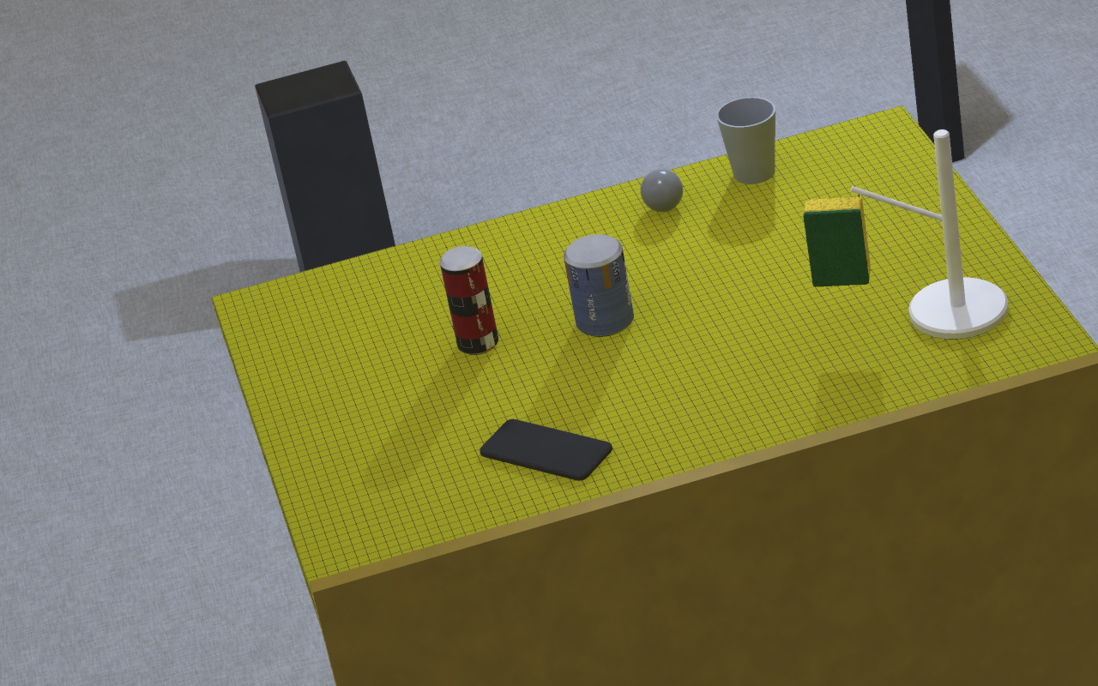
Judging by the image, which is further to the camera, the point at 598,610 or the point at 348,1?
the point at 348,1

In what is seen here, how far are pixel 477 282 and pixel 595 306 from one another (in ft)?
0.493

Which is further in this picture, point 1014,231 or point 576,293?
point 1014,231

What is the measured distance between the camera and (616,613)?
3.164 meters

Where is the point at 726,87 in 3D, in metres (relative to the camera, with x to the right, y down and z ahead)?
(0.342, -0.491, 5.759)

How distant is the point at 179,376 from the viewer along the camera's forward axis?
521.9 cm

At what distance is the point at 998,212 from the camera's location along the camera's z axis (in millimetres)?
5241

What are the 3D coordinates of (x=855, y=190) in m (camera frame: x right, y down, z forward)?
(0.367, -0.182, 3.586)

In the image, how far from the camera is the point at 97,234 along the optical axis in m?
5.674

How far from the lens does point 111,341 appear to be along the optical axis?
17.552 feet

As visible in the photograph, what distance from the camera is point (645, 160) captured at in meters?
5.580

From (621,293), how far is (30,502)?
1609 mm

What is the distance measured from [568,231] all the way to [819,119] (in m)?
1.728

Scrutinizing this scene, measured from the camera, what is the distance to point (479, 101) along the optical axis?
5.869m

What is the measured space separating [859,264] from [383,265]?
0.692 meters

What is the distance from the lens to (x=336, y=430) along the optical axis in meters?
3.665
